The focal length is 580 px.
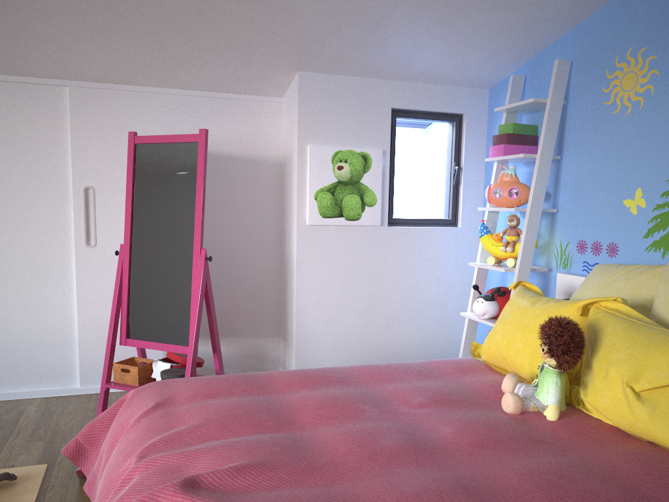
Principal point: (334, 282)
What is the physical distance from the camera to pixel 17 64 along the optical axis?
9.60 feet

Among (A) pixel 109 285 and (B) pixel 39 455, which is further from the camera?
(A) pixel 109 285

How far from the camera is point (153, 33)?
270 centimetres

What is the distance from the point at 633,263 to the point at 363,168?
1507 mm

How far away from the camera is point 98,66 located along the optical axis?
300cm

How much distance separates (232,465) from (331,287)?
2.03m

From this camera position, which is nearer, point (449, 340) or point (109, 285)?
point (109, 285)

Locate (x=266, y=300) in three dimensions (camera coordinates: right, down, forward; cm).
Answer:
(-43, 11, 365)

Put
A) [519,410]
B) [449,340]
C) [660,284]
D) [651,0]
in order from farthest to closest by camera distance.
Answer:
[449,340] → [651,0] → [660,284] → [519,410]

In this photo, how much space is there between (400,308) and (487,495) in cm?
225

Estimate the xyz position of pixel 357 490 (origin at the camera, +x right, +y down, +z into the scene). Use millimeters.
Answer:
(52, 481, 1339)

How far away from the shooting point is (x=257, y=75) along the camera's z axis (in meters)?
3.19

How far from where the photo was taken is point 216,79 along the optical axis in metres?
3.21

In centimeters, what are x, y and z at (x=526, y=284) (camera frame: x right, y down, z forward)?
(85, 1, 257)

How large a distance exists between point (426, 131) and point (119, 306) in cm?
205

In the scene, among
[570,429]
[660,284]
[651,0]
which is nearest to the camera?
[570,429]

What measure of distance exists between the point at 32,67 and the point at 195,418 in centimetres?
223

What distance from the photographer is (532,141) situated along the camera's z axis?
311 centimetres

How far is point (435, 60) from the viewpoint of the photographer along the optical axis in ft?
10.3

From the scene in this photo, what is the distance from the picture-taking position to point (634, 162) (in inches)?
99.3

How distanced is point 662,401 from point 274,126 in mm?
2644

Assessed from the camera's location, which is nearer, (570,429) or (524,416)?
(570,429)

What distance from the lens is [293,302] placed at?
3.39m
